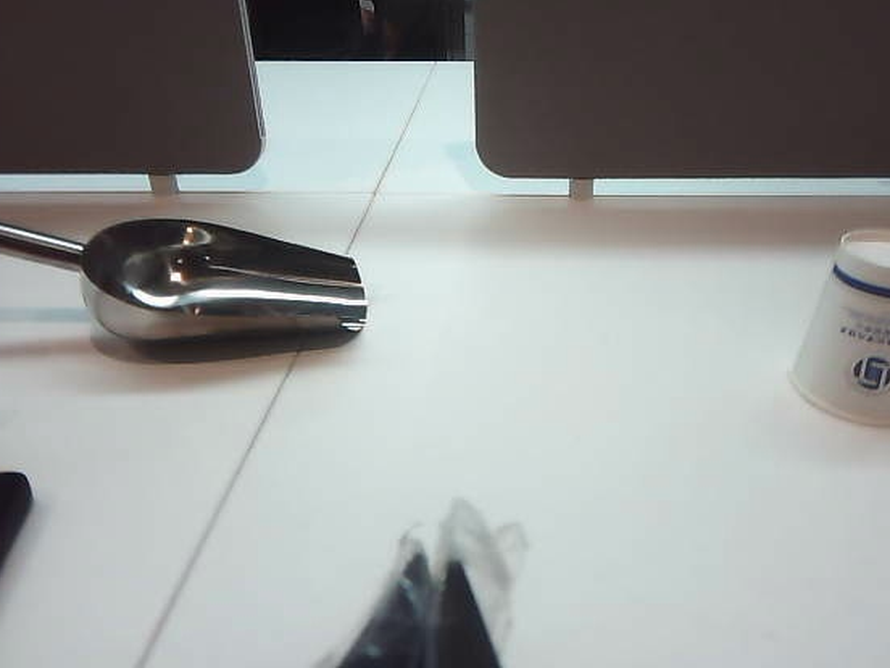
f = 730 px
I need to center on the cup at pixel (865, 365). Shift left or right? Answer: right
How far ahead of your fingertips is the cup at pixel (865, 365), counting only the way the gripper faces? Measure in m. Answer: about 0.249 m
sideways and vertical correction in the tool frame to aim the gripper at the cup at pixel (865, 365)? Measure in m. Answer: 0.193 m right; 0.142 m down
